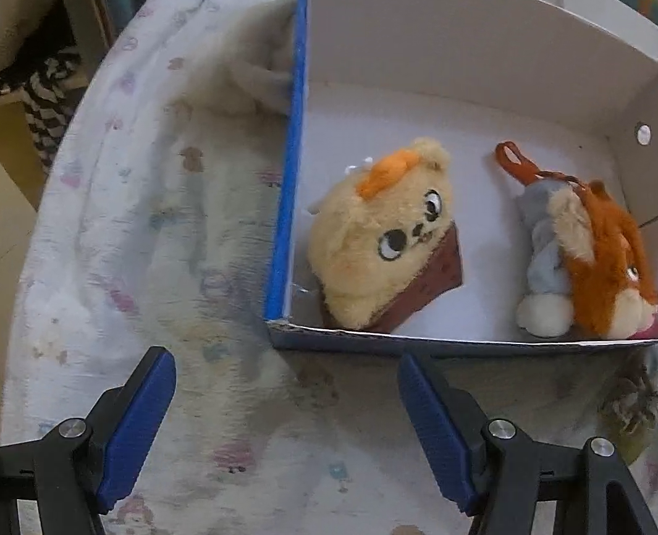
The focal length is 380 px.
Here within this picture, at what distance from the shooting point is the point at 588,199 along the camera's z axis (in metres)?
0.209

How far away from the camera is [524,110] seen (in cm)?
30.7

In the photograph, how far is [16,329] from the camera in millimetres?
184

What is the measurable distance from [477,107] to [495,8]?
0.354ft

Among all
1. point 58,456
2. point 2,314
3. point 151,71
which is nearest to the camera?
point 58,456

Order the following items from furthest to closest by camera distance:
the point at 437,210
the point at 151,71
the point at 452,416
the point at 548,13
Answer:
the point at 151,71 > the point at 548,13 > the point at 437,210 > the point at 452,416

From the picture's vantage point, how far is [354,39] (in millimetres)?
251

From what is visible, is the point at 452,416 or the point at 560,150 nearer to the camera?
the point at 452,416

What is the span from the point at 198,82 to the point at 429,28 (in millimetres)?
203

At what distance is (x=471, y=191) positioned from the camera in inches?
10.95

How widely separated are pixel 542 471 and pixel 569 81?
1.087 feet

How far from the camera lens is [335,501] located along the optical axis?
181 mm

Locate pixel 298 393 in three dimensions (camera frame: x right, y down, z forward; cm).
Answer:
(-1.6, 7.2, 20.8)

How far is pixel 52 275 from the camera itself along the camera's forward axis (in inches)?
8.50

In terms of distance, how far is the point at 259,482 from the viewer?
0.596ft

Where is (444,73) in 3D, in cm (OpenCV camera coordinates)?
(10.1, -16.0, 28.0)

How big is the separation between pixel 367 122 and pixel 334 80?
50 millimetres

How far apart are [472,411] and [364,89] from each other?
0.287 metres

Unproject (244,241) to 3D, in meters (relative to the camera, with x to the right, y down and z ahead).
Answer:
(-0.057, -0.017, 0.256)

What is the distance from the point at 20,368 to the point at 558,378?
1.169 ft

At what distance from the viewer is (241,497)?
17.6 cm

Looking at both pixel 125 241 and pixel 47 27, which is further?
pixel 47 27

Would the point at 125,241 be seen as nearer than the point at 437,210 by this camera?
No
